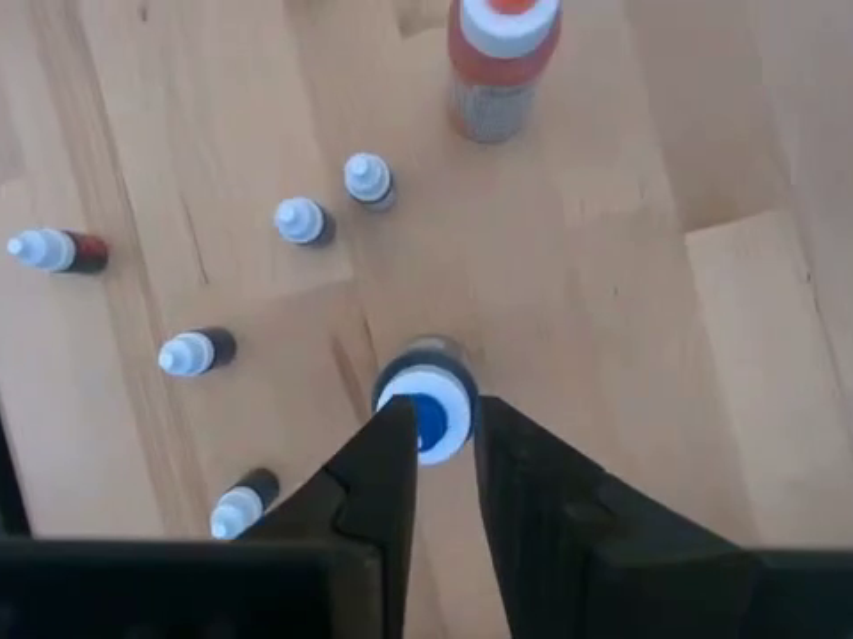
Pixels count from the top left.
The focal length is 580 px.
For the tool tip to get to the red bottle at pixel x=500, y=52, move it 2 cm right, 7 cm up and 8 cm forward.
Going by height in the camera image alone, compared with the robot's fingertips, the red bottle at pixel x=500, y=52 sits higher.
